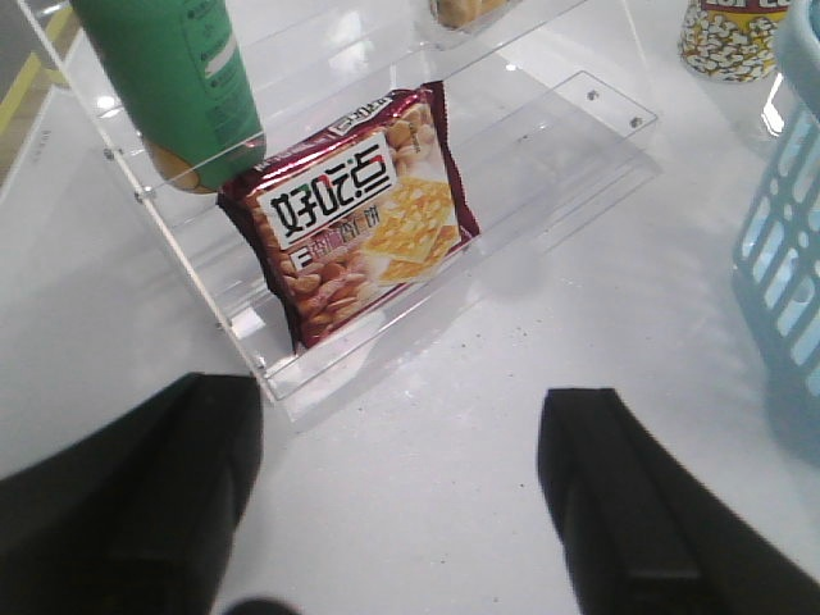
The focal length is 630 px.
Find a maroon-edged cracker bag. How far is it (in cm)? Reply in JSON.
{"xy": [352, 212], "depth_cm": 36.1}
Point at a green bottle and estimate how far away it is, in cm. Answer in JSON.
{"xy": [173, 85], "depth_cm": 30.5}
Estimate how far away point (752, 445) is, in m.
0.364
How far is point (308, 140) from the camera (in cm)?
35.8
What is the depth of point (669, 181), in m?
0.483
